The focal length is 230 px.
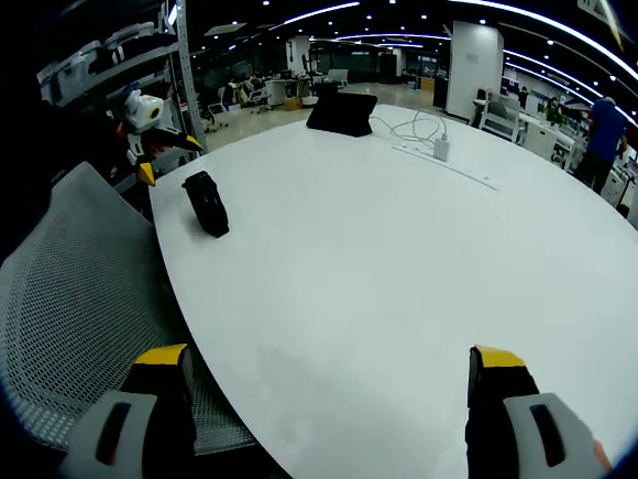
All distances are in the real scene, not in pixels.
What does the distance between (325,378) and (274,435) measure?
7.3cm

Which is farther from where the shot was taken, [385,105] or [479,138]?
[385,105]

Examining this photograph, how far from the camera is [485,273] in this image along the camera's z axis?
0.840 feet

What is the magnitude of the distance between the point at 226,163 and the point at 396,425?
2.117 ft

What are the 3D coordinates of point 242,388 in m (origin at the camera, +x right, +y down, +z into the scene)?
(-0.073, 0.140, 0.180)

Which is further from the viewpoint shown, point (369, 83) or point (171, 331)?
point (369, 83)

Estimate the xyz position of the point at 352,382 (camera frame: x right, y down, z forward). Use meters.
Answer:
(0.030, 0.130, 0.182)

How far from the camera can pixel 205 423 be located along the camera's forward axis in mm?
129

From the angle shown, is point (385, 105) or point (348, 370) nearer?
point (348, 370)

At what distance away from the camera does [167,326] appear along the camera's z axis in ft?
0.74

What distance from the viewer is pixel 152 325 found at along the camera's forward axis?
200 millimetres

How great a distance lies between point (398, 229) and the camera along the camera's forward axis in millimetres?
333

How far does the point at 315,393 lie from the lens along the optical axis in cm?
17.6

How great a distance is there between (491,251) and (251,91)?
5.50 m

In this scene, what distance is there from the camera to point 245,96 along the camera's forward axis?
14.019ft

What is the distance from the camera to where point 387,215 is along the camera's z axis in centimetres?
35.8

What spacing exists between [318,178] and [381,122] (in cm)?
51.5

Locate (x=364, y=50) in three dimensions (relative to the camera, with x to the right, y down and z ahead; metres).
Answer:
(1.199, -5.134, 4.712)

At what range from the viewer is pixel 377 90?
14.973 ft

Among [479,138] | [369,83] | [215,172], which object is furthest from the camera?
[369,83]

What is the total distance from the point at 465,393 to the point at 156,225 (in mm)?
551

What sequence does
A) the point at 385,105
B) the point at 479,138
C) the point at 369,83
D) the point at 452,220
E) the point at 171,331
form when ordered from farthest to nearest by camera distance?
the point at 369,83 > the point at 385,105 > the point at 479,138 > the point at 452,220 > the point at 171,331

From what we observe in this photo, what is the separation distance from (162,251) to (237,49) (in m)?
6.24
